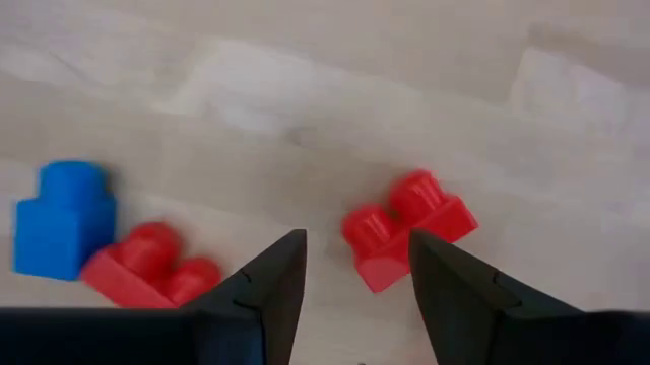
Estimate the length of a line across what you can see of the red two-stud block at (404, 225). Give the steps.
True size: about 6.0 cm
Edges: (355, 258), (451, 195)
Apparent size = sqrt((451 - 355)^2 + (258 - 195)^2) = 115 px
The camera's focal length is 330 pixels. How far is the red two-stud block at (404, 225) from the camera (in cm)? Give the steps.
Distance = focal length * true size / apparent size = 330 * 6.0 / 115 = 17.2 cm
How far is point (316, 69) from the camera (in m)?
0.18
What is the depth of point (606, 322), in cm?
3.9
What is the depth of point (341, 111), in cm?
18.6
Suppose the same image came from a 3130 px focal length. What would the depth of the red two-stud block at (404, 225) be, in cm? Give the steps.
Distance = focal length * true size / apparent size = 3130 * 6.0 / 115 = 163.3 cm
